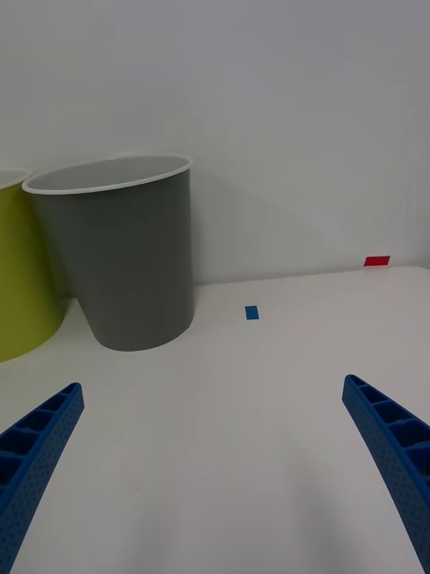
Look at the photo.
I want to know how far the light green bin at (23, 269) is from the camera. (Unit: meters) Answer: It's roughly 0.467 m from the lens.
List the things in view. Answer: A gray bin, a yellow-green bin, a small blue square, a small red marker and two blue gripper fingers are in view on or around a white surface.
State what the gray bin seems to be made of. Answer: Plastic, by the look of it
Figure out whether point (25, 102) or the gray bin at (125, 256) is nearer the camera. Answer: The gray bin at (125, 256).
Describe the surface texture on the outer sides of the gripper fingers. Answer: Fine dotted, bumpy texture
